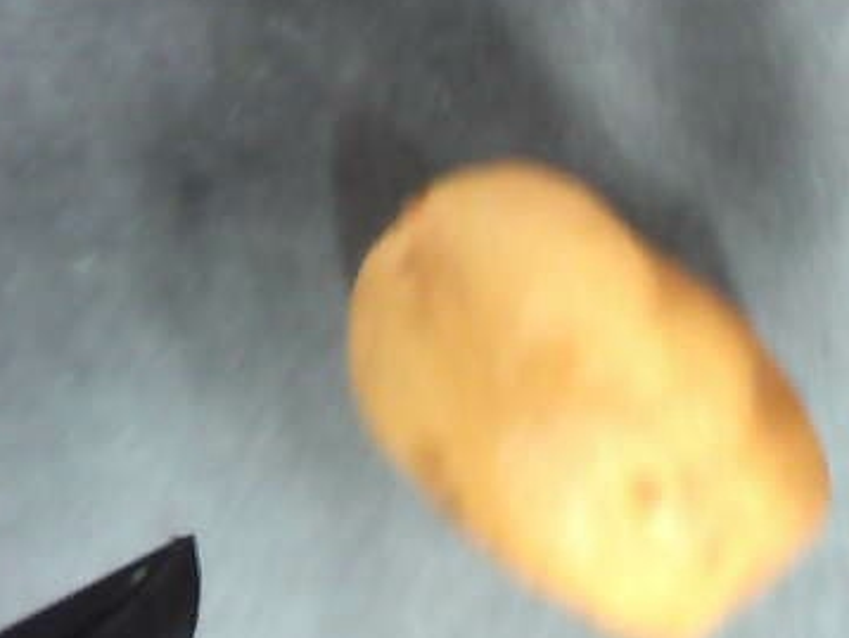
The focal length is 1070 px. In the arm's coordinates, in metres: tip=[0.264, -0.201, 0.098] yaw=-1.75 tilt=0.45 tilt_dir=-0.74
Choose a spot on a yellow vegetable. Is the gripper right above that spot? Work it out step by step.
Yellow vegetable: at (598, 418)
Going straight down, the gripper lands at: (504, 525)
Offset right in the image ≈ 0.014 m
Offset up in the image ≈ 0.017 m
Image right, in the arm's axes = (cos(yaw), sin(yaw)) = (cos(-1.75), sin(-1.75)) = (-0.178, -0.984)
Image up, in the arm's axes = (-sin(yaw), cos(yaw)) = (0.984, -0.178)
Move = offset right × image right + offset up × image up = 0.014 × (-0.178, -0.984) + 0.017 × (0.984, -0.178) = (0.014, -0.017) m
New position = tip + move = (0.264, -0.201) + (0.014, -0.017) = (0.278, -0.218) m
Distance to move = √(0.014² + (-0.017)²) = 0.022 m
Lined up (within 0.02 m)? 0.022 ≥ 0.02, so no
